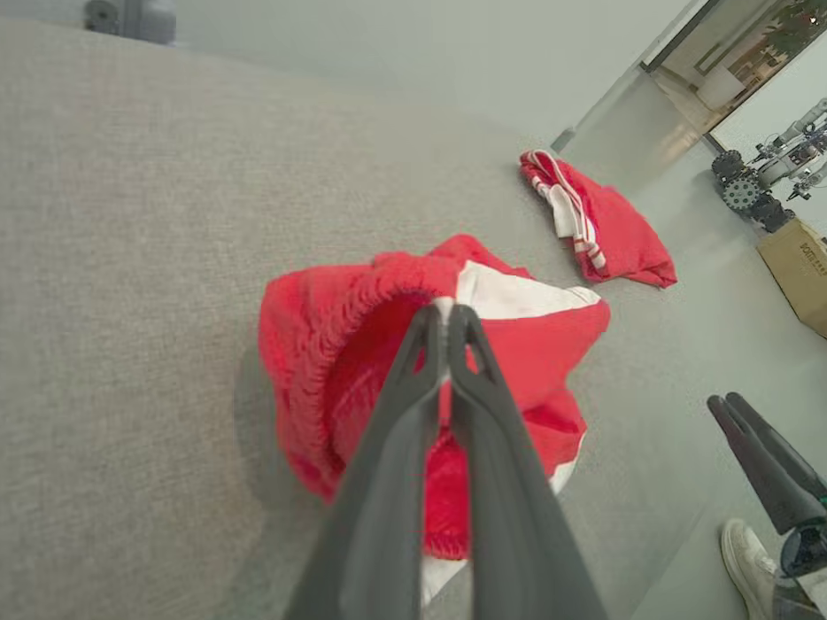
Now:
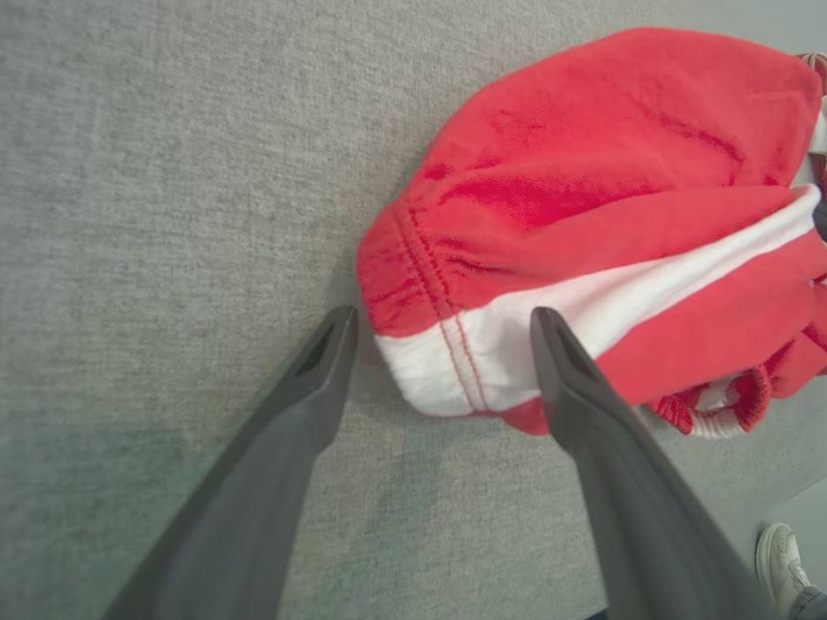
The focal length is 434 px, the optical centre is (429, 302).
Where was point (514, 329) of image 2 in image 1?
out of view
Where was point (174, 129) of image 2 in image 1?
out of view
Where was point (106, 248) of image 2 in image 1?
out of view
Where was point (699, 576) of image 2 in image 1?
on the gripper
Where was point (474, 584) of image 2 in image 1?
out of view
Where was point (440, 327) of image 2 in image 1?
out of view
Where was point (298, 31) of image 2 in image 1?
out of view
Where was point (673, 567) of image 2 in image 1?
on the gripper
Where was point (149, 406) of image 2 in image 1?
out of view
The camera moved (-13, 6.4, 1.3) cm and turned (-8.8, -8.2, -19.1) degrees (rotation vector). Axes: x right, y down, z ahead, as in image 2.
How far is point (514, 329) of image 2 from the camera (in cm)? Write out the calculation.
Match in image 1: out of view, so can't triangulate
Depth ≈ 10.8 cm
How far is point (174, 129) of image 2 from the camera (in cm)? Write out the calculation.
Match in image 1: out of view, so can't triangulate
Depth ≈ 9.2 cm
